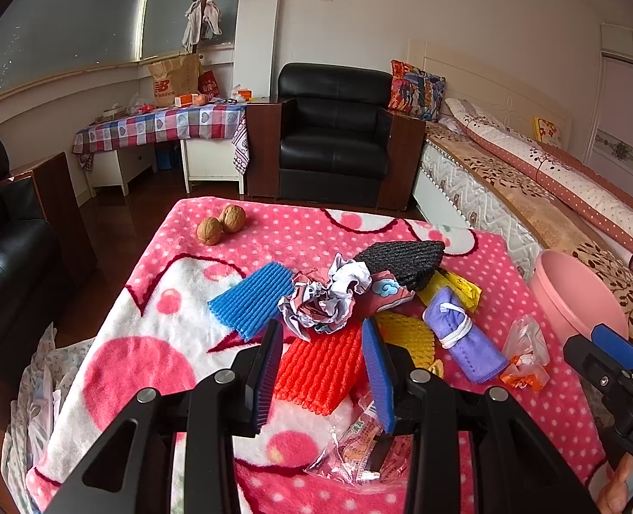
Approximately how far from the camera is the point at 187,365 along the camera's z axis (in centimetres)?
19.1

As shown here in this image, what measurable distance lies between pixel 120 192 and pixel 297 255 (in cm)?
187.9

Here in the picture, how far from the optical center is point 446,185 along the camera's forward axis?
40.89 inches

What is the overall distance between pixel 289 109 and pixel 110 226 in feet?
3.98

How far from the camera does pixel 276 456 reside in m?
0.14

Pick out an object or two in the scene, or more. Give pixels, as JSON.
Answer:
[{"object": "blue foam net", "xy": [251, 299]}, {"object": "black foam net", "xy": [402, 259]}]

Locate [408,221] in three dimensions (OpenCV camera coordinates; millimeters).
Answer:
(135, -52, 378)

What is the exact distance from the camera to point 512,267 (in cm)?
32.0

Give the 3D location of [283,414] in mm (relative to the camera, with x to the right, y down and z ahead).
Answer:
(-25, 113, 170)

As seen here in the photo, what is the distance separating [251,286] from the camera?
0.26 meters

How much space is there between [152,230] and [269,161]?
2.315 ft

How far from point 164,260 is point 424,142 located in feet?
4.56

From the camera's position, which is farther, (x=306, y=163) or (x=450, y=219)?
(x=306, y=163)

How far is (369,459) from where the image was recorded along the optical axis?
12.5cm

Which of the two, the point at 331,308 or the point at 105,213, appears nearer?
the point at 331,308

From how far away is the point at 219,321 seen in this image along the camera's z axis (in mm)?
228

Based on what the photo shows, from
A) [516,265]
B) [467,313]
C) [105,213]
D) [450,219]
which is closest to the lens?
[467,313]

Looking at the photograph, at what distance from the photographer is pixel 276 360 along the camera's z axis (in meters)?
0.10
